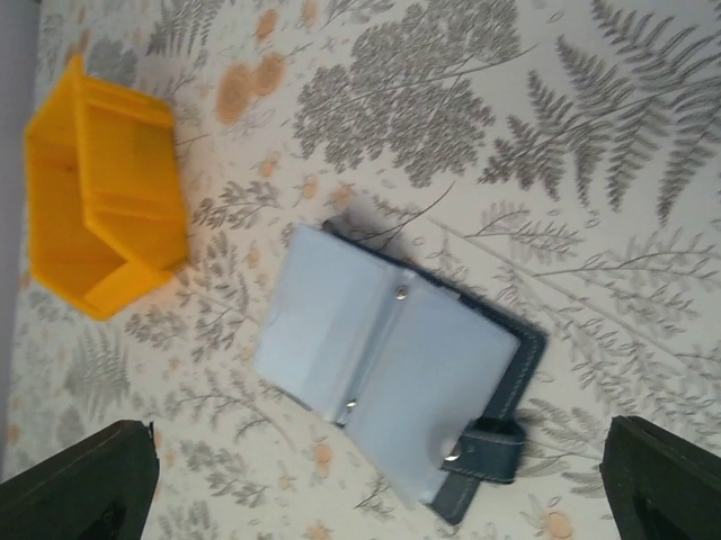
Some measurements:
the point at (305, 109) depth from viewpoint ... 0.32 m.
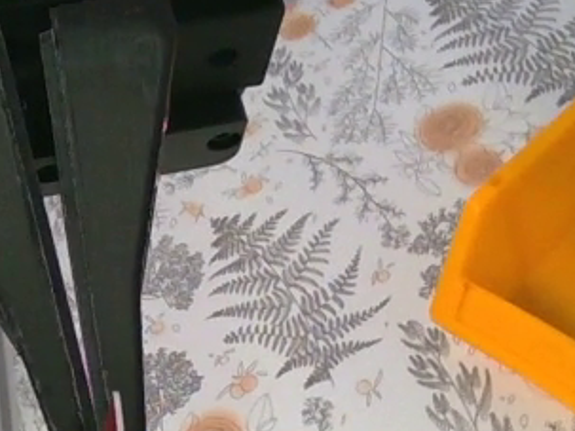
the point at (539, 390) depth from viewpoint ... 0.42 m.
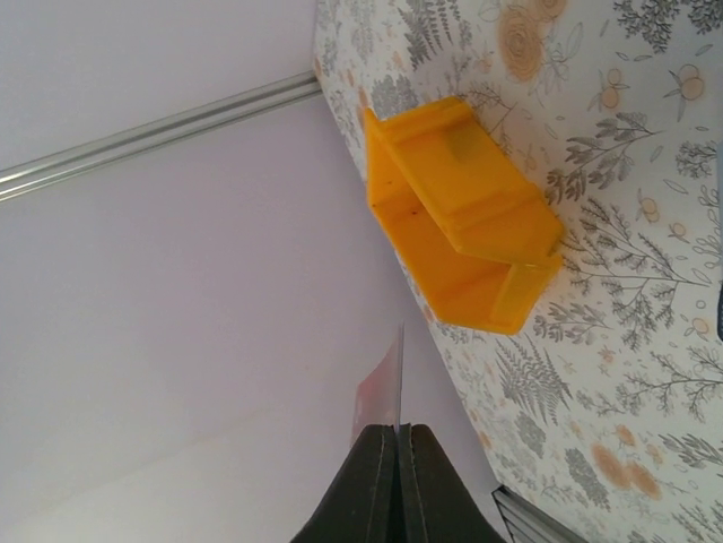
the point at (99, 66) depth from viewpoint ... 0.58 m.
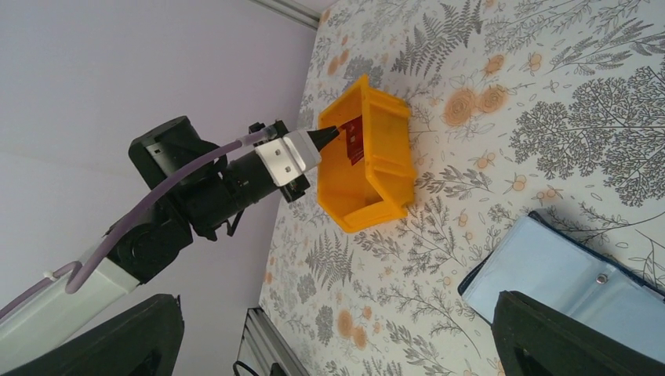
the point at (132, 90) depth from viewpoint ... 0.65 m.
